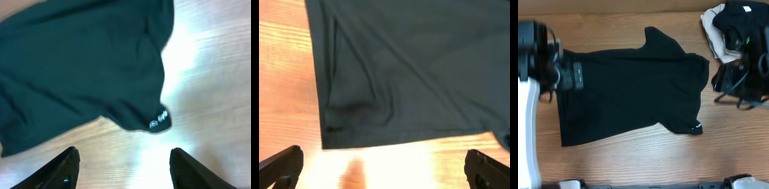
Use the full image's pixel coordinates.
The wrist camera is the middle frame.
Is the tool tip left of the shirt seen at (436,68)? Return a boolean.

true

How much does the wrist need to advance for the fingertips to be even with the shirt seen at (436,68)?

26.8 centimeters

